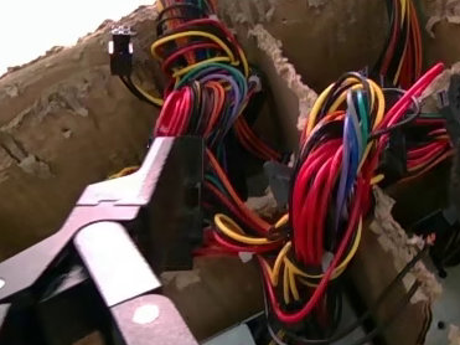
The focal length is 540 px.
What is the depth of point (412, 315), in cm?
18.4
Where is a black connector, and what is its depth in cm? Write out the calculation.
Position in the image: (122, 34)
Opposite edges: (119, 76), (121, 26)
Size in the image = sqrt((121 - 119)^2 + (76 - 26)^2) = 50 px
Physical size ≈ 2.1 cm
Depth = focal length * physical size / size in the image = 540 * 2.1 / 50 = 22.7 cm
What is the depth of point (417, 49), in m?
0.275
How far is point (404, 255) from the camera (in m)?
0.178
